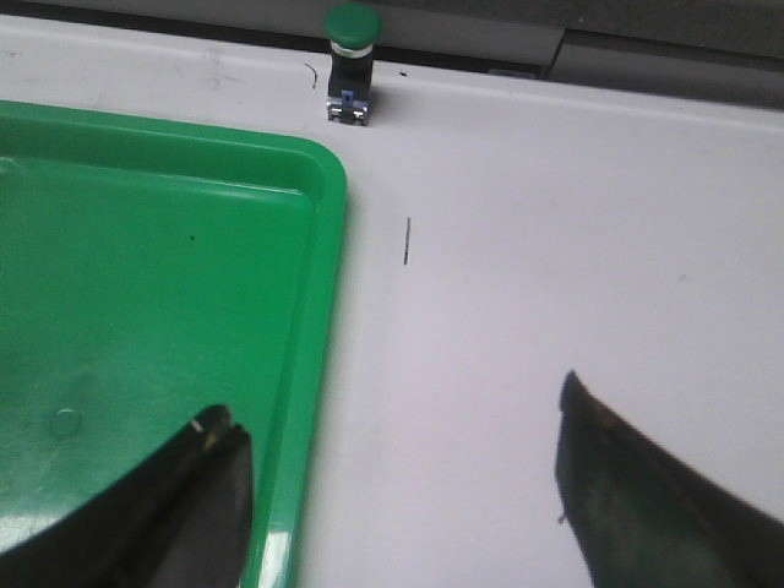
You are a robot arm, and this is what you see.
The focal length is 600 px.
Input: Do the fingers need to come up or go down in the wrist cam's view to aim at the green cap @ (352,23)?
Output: Shift up, then it points at the green cap @ (352,23).
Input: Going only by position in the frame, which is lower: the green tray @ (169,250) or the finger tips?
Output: The finger tips are lower in the frame.
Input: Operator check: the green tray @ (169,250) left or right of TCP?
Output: Left, I think.
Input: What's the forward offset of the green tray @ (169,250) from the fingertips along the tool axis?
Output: About 262 mm along the axis.
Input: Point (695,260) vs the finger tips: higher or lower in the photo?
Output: In the photo, point (695,260) appears higher than the finger tips.
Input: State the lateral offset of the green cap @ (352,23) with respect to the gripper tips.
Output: I'd say 29 mm to the left.
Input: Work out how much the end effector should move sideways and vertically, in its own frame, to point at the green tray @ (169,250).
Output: The in-plane displacement from the gripper axis to the green tray @ (169,250) amounts to 142 mm to the left and 45 mm down.
